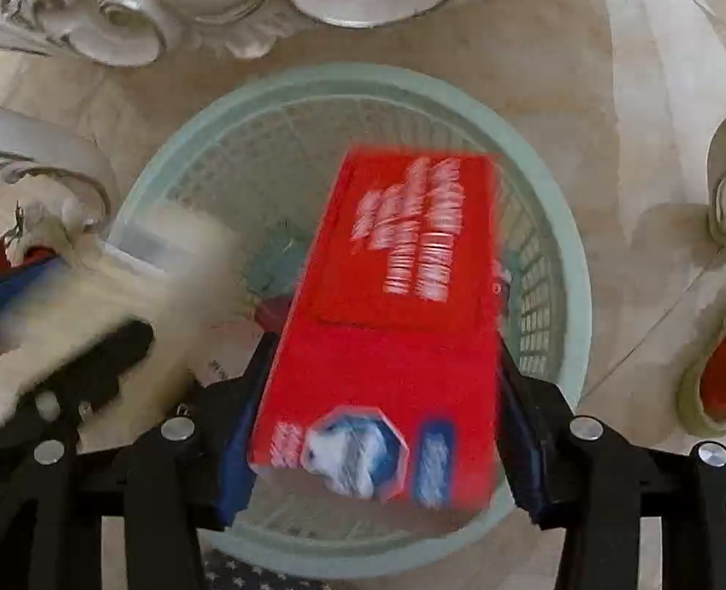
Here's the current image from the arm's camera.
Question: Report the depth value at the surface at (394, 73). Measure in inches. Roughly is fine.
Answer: about 8 in

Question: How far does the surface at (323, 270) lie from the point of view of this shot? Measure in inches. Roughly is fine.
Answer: about 4 in

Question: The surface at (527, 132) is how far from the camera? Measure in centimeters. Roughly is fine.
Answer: about 41 cm

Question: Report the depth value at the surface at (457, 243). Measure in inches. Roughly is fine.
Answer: about 4 in

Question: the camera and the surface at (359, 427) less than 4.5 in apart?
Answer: yes

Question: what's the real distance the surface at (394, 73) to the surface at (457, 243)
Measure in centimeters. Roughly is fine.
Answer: about 14 cm

